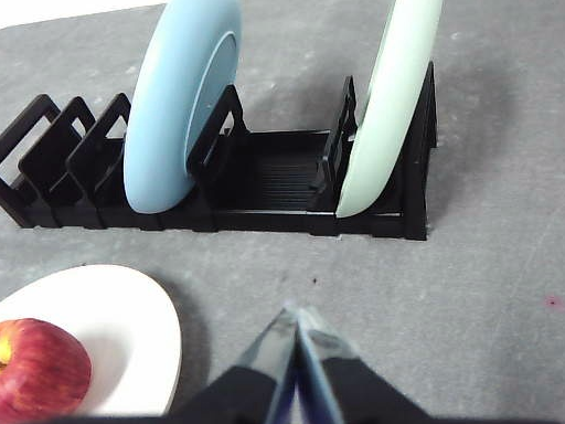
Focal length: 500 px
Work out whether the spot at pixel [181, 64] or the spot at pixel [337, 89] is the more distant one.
That would be the spot at pixel [337, 89].
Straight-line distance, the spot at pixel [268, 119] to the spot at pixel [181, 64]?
Approximately 0.220 m.
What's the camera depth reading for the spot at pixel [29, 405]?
0.302 m.
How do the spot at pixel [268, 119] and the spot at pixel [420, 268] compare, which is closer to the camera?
I'd say the spot at pixel [420, 268].
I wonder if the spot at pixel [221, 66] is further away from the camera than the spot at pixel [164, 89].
Yes
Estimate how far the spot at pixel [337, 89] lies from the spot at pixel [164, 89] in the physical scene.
Roughly 0.265 m.
